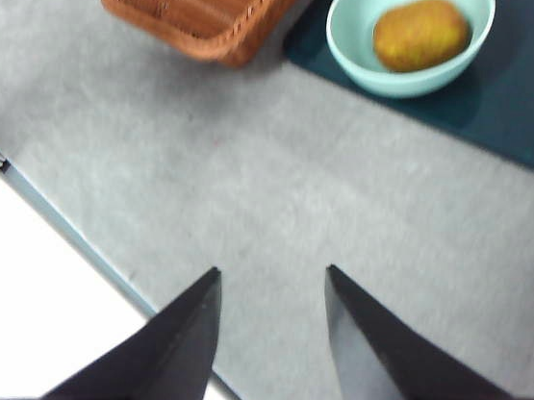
[INFO] the fruit near 419,34 from fingertips, gripper axes (inches; use signs: + is right and up and forward): [4.4, 2.1, 9.6]
[INFO] the bowl near 360,5 left-right relation to gripper: right
[INFO] fingers to the bowl near 360,5 forward along the approach axis (inches): 11.6
